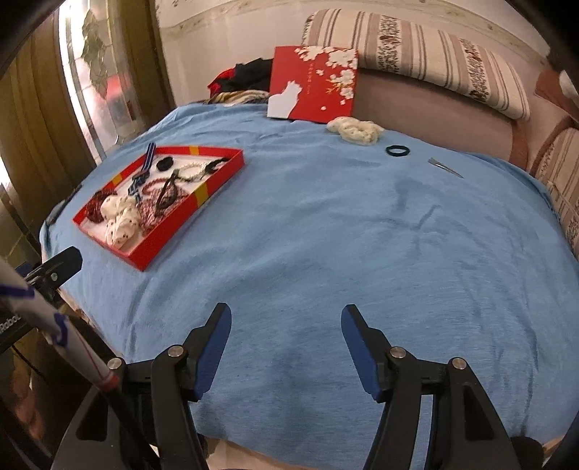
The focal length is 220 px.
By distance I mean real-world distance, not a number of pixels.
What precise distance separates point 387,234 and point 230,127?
50.0cm

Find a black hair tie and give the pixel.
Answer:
(397, 151)

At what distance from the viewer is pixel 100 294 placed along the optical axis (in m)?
0.216

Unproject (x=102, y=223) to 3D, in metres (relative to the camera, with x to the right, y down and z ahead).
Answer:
(-0.328, -0.048, 0.297)

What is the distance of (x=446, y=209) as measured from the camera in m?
0.278

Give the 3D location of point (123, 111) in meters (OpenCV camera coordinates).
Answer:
(-0.824, -0.706, 0.735)

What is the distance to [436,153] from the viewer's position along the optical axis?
416mm

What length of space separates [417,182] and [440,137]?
1.125 ft

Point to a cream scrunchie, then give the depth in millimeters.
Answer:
(356,129), 422 millimeters

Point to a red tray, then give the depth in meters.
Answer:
[214, 186], 0.317 meters

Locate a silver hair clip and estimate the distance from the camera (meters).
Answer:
(444,167), 0.360 meters

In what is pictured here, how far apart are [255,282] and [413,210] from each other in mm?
236

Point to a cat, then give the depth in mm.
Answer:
(286, 102), 518 mm

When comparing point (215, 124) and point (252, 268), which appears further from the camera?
point (215, 124)

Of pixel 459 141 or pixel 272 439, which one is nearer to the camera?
pixel 272 439

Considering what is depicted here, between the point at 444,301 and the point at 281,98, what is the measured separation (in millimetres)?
606

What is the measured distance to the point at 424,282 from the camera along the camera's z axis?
20.3 centimetres

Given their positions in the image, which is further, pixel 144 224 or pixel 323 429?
pixel 144 224

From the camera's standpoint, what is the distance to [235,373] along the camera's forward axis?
0.161 metres

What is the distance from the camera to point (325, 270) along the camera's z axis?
0.729 ft

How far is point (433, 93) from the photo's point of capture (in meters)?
0.408

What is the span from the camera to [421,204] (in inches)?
11.22
